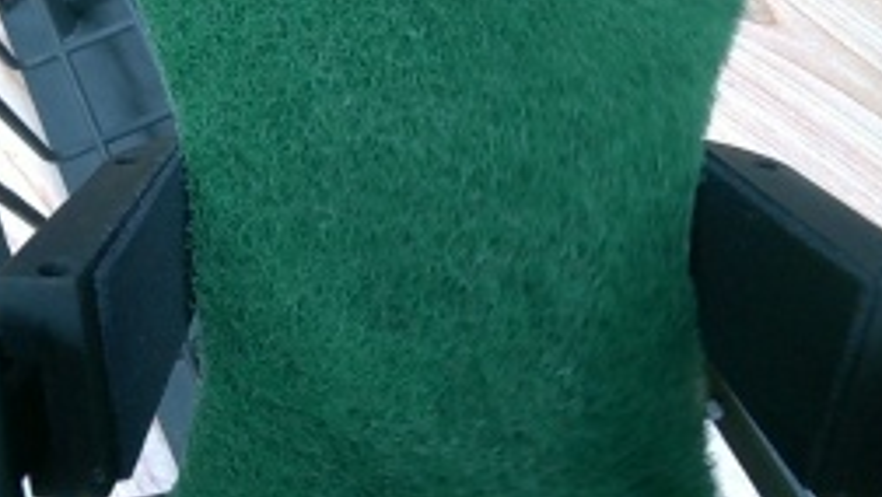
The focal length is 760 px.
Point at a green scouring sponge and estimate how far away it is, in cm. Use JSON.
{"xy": [442, 57], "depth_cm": 8.2}
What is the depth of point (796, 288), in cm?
7.3
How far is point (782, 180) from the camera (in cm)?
8.4
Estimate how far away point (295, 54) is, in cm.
8.3
